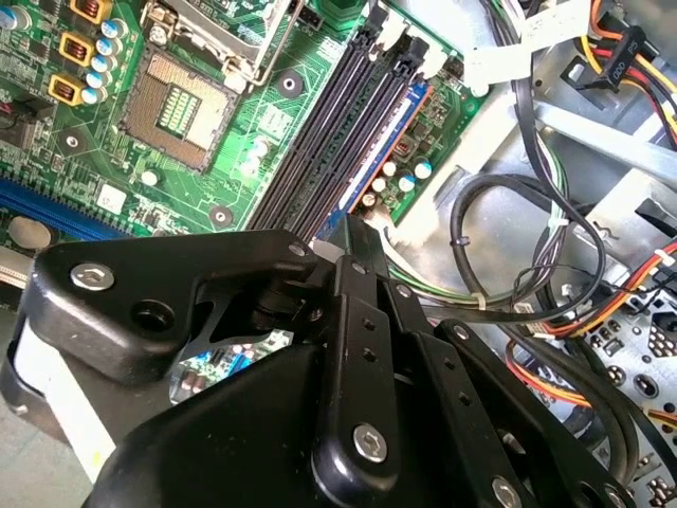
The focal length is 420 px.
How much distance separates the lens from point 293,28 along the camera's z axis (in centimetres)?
17.6

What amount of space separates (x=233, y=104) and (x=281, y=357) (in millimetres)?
143

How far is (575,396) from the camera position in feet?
0.713

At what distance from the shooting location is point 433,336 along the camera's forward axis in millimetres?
111

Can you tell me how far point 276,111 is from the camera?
19.3cm

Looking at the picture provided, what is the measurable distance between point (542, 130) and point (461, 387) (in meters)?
0.155

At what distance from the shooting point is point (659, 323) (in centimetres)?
23.1

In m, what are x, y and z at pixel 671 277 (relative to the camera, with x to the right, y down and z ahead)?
(0.177, 0.013, 0.219)

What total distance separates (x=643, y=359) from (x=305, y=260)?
0.731 ft

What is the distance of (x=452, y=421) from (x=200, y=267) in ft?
0.187

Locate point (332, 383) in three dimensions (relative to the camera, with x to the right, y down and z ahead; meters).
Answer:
(-0.001, 0.022, 0.071)

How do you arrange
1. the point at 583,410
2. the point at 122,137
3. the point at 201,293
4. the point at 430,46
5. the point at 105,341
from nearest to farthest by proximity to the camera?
the point at 105,341 → the point at 201,293 → the point at 430,46 → the point at 122,137 → the point at 583,410

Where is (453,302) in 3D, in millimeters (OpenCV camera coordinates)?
(49, 21, 178)

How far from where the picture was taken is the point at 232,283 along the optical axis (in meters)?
0.093

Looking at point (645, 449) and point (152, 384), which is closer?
point (152, 384)

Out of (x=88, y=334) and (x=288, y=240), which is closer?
(x=88, y=334)

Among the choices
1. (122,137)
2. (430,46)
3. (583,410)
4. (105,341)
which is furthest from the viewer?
(583,410)

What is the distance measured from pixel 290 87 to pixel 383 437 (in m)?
0.163

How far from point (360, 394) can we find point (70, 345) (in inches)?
1.85

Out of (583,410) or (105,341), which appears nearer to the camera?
(105,341)

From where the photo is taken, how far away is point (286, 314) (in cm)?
11.0

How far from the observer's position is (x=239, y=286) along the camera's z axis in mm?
96

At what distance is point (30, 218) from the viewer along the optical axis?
0.210 m
